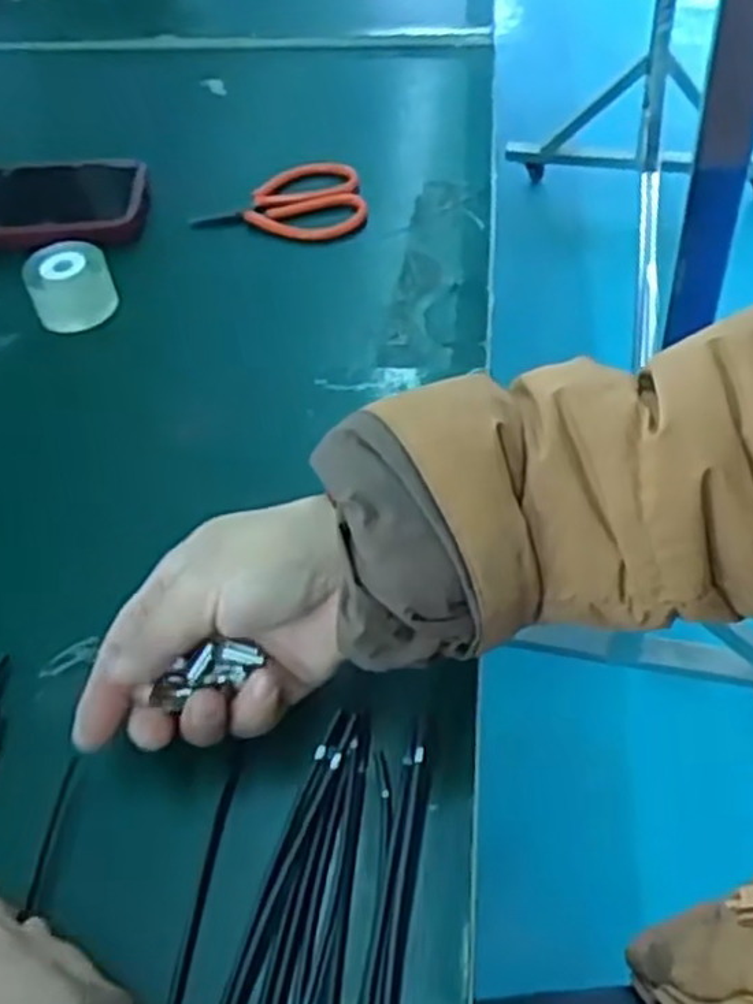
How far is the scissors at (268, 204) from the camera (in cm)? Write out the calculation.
Opposite edges: (189, 222), (366, 222)
Physical span across the line of sight ≈ 12.2 cm
Span in the image = 366 − 189 = 177 px
Focal length ≈ 900 px
Distance from the camera = focal length × physical span / span in the image = 900 × 12.2 / 177 = 62.0 cm
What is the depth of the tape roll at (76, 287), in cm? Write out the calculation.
Opposite edges: (55, 242), (87, 331)
Physical span across the line of sight ≈ 5.8 cm
Span in the image = √((87 − 55)² + (331 − 242)²) = 95 px
Distance from the camera = focal length × physical span / span in the image = 900 × 5.8 / 95 = 54.9 cm
